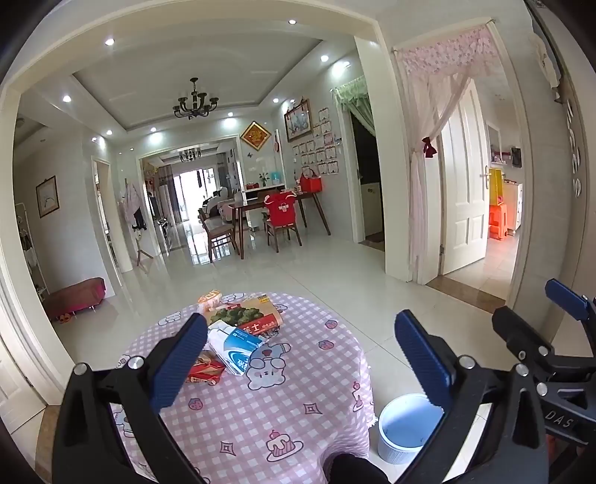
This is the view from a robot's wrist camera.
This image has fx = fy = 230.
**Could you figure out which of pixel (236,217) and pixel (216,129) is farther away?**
Pixel (216,129).

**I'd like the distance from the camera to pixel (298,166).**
3.92 meters.

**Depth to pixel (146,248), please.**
3.80 meters.

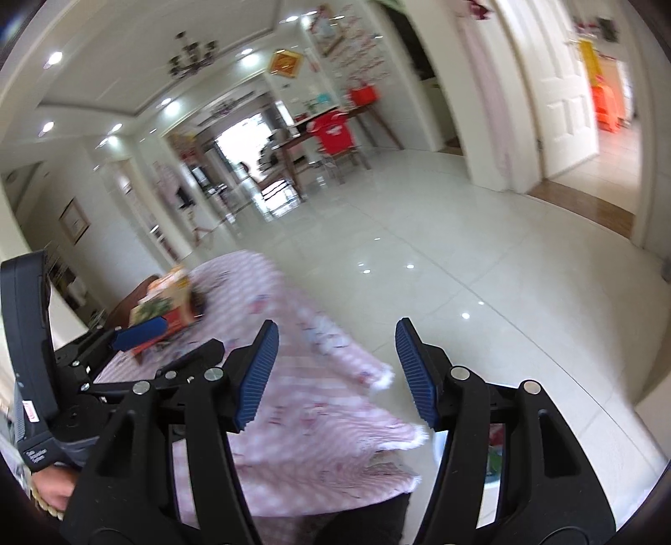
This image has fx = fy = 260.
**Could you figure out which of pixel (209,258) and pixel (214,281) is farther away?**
Pixel (209,258).

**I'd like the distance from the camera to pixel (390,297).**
1.19 meters.

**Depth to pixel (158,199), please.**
3.41 meters.

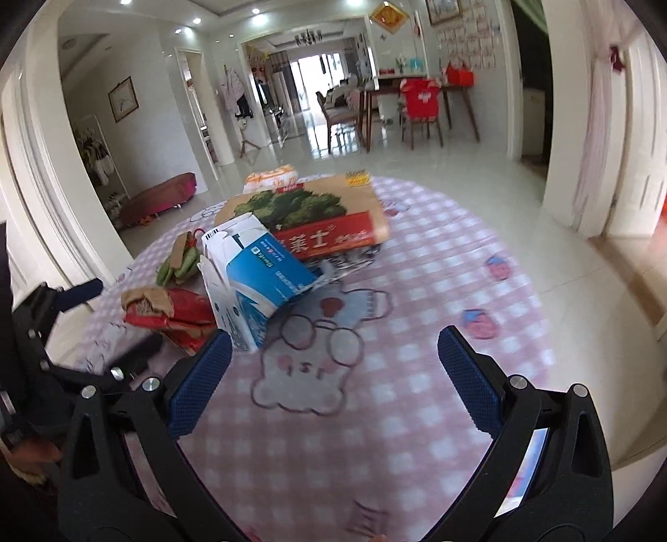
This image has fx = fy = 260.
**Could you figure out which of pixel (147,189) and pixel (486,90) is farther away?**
Pixel (147,189).

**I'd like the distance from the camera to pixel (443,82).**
2.44 meters.

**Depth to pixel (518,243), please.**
1.17 meters.

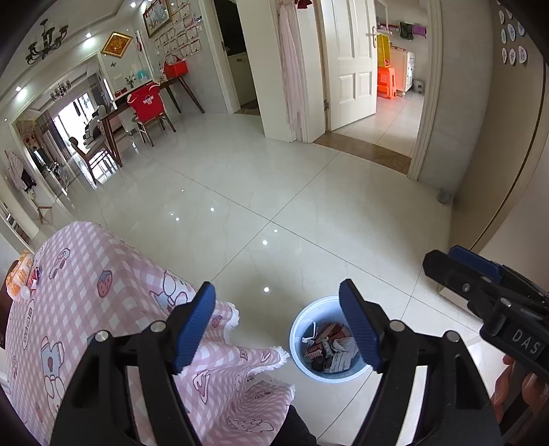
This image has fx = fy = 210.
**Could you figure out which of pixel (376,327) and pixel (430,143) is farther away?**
Pixel (430,143).

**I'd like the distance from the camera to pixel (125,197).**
1.57 meters.

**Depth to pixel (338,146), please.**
1.50 meters.

